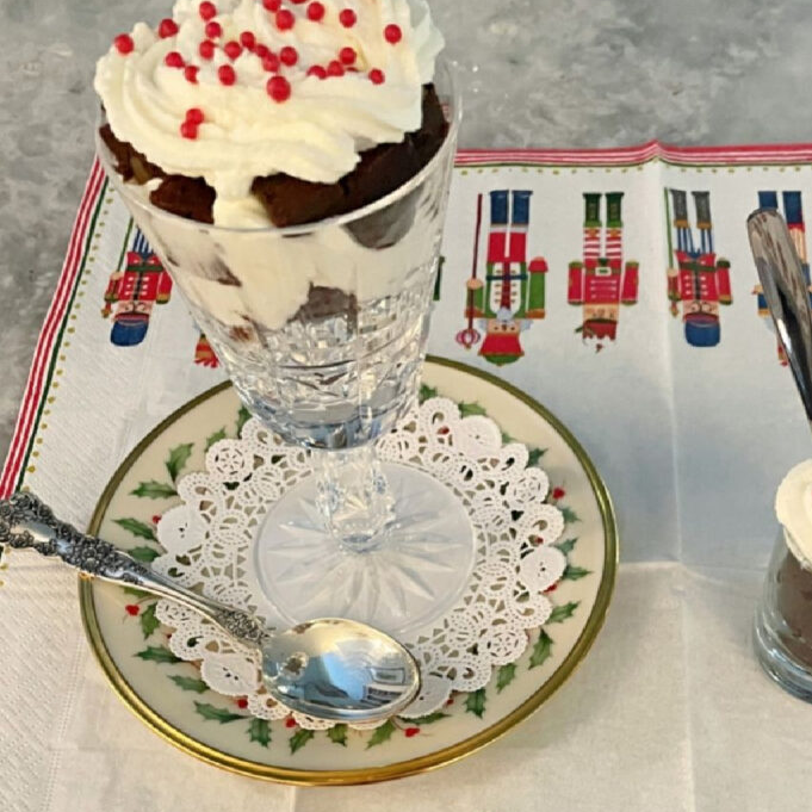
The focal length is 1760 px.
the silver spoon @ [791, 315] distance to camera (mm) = 566
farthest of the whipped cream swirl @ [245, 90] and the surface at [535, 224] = surface at [535, 224]
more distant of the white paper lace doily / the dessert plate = white paper lace doily
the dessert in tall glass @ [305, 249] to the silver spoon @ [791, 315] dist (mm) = 191
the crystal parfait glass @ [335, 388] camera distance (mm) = 505
